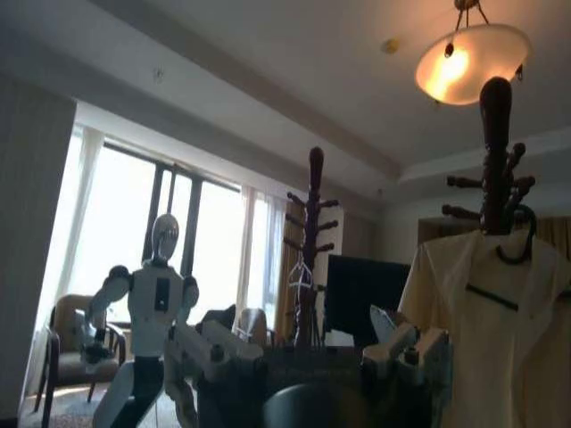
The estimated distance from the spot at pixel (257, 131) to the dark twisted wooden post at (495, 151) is 2.85 m.
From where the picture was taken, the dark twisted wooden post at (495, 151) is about 0.93 m away.
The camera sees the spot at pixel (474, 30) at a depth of 1.52 m.
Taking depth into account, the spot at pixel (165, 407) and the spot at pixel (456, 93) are 3.47 m apart.
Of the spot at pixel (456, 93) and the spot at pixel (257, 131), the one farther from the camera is the spot at pixel (257, 131).
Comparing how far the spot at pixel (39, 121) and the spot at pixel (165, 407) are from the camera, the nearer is the spot at pixel (39, 121).
